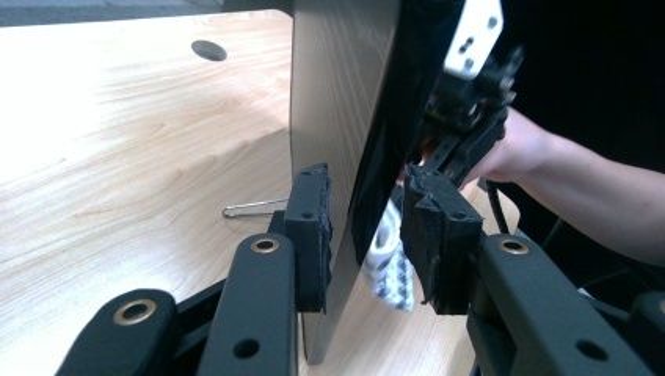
The depth at the point at [152, 226] is 11.6 inches.
The depth at the point at [165, 71] is 16.7 inches.
The depth at the point at [146, 107] is 14.7 inches.
The depth at the point at [206, 143] is 14.9 inches.
The depth at the point at [587, 191] is 13.1 inches.
The depth at the point at [258, 97] is 18.5 inches.
Along the camera's viewing axis, the point at [132, 151] is 13.1 inches out.
The point at [258, 97] and the point at [206, 143] sit about 4.9 inches from each other.
